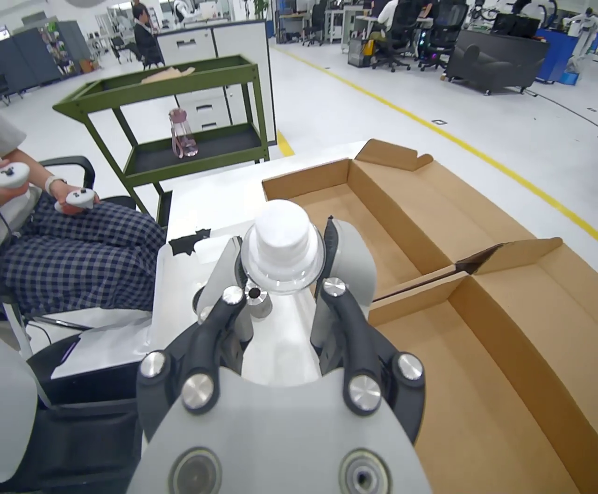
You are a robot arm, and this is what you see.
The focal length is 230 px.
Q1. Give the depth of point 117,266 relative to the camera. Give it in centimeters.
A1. Looks like 55.9 cm.

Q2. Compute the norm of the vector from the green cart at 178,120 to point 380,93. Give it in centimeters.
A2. Approximately 270.7 cm.

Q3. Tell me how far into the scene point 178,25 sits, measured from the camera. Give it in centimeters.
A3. I'd say 408.0 cm.

